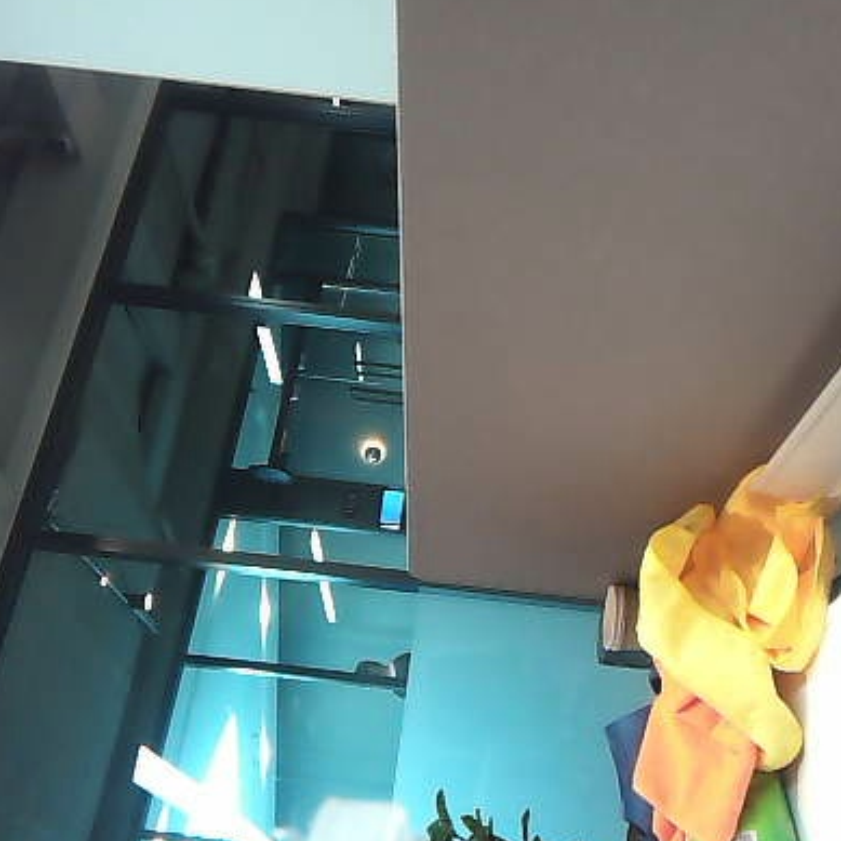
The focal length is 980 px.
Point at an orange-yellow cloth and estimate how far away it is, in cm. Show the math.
Location: (733, 582)
Edges: (640, 597), (822, 632)
Size in pixels = √((822 − 640)² + (632 − 597)²) = 185 px
Physical size ≈ 14.1 cm
Depth = focal length × physical size ÷ size in pixels = 980 × 14.1 ÷ 185 = 74.7 cm
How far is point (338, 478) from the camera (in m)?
5.25
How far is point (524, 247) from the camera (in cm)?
59.2
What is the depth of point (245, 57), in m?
2.03
